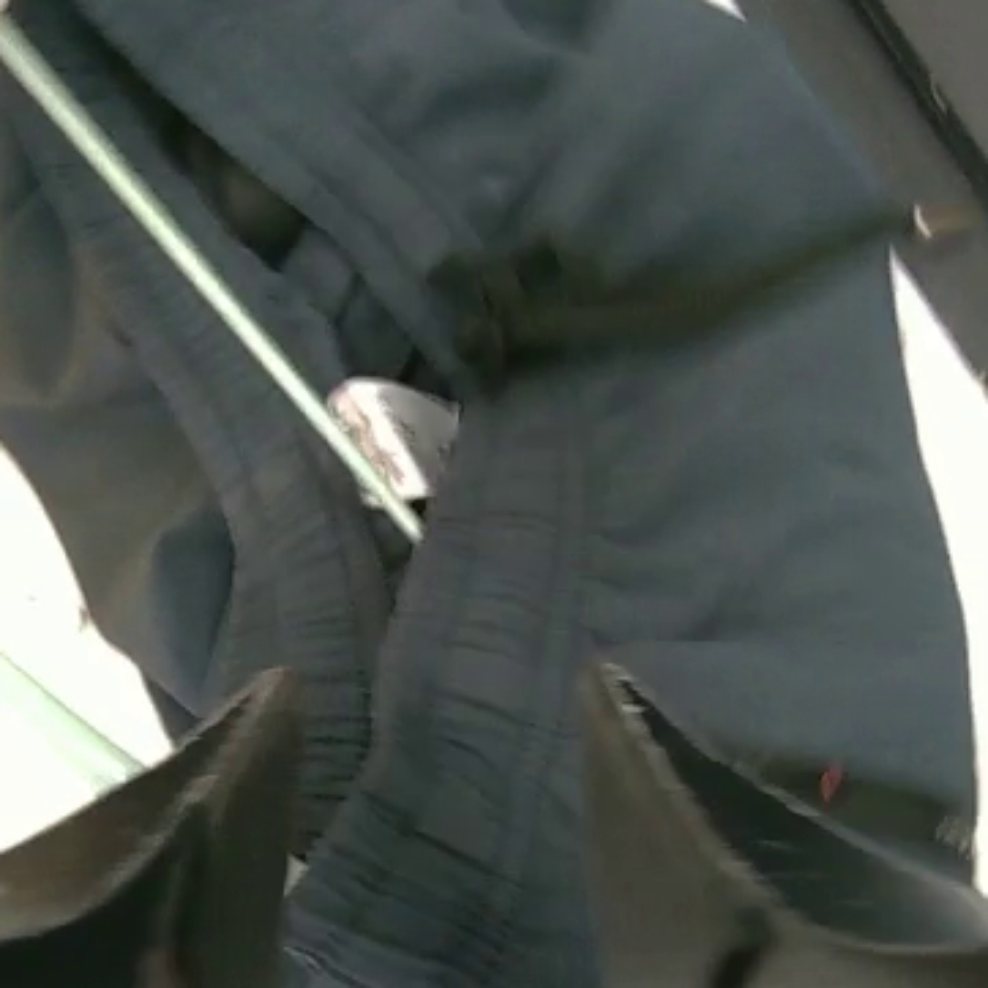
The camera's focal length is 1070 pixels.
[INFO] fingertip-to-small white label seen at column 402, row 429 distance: 14.5 cm
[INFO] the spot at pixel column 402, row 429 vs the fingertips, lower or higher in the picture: higher
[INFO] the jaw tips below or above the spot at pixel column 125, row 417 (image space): below
